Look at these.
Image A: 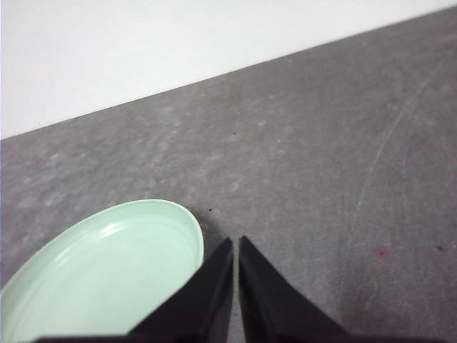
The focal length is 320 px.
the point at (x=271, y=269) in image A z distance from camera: 94 millimetres
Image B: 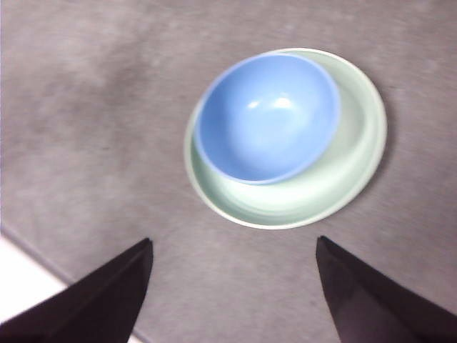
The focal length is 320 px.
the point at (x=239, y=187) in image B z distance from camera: 347 millimetres
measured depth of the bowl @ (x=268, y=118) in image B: 369 millimetres
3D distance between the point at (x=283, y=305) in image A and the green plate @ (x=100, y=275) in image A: 282 millimetres
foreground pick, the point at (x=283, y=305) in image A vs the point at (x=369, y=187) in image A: the point at (x=283, y=305) in image A
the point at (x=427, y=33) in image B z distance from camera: 342 millimetres
